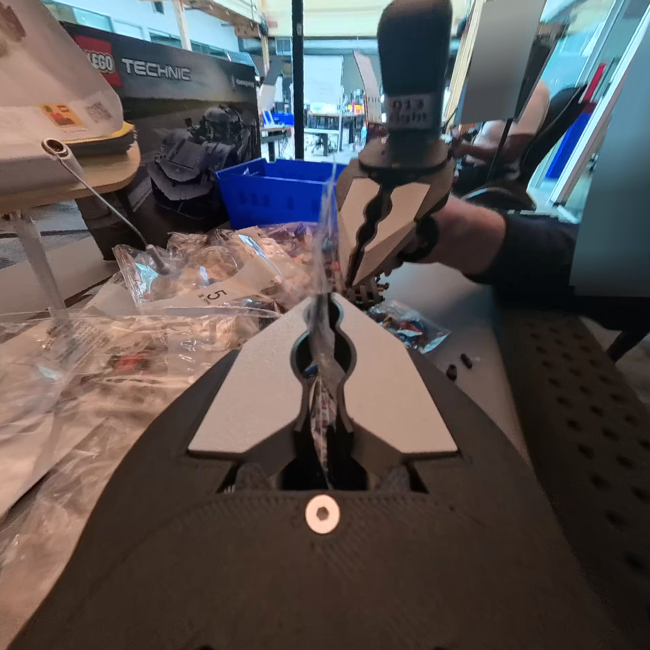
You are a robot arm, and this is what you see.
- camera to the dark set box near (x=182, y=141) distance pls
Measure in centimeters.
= 43.9
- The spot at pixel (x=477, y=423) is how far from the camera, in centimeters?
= 7.0
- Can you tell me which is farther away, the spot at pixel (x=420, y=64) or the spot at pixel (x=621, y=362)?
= spot at pixel (x=621, y=362)
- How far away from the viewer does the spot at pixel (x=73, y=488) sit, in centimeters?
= 17.6
